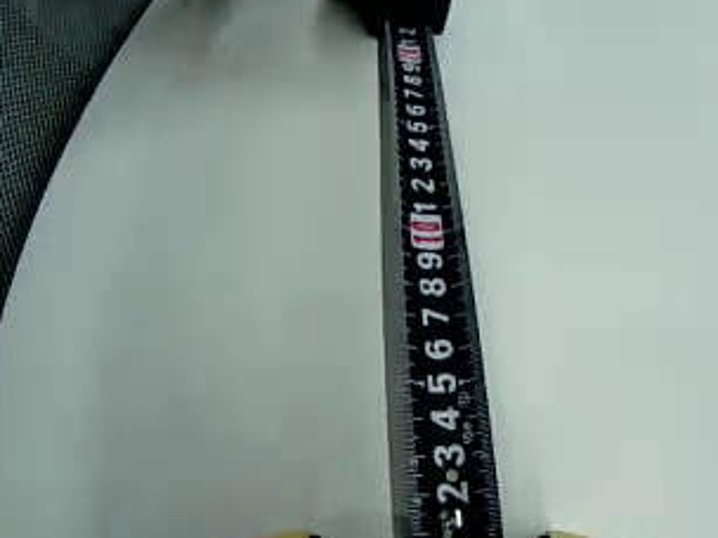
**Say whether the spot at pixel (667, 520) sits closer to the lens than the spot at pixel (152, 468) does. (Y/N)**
Y.

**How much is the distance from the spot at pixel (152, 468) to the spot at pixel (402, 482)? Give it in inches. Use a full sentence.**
The straight-line distance between the spot at pixel (152, 468) and the spot at pixel (402, 482) is 3.1 inches.

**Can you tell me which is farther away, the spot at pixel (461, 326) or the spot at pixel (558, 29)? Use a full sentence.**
Of the spot at pixel (461, 326) and the spot at pixel (558, 29), the one sitting further away is the spot at pixel (558, 29).

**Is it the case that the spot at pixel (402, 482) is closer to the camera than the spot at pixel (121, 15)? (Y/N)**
Y.

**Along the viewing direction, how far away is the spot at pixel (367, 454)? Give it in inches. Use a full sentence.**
The distance from the camera to the spot at pixel (367, 454) comes out to 5.3 inches.

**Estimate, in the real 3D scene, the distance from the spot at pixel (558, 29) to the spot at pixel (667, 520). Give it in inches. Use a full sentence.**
The straight-line distance between the spot at pixel (558, 29) and the spot at pixel (667, 520) is 9.0 inches.

